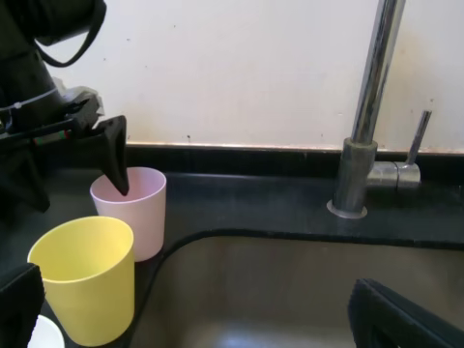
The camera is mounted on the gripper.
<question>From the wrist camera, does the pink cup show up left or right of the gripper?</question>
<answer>left</answer>
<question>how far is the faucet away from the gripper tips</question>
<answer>35.0 centimetres</answer>
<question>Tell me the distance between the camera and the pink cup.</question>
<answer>30.2 centimetres</answer>
